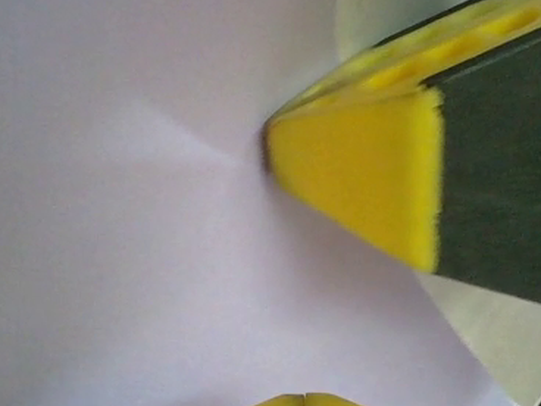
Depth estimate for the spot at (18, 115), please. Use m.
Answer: 0.09 m, roughly.
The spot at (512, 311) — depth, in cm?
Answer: I'd say 26 cm.
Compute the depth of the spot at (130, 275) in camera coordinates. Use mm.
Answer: Estimated at 105 mm.
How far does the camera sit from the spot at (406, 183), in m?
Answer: 0.10 m or so.
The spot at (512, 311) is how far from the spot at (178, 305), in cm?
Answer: About 19 cm apart.
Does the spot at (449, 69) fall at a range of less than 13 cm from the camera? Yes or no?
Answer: Yes
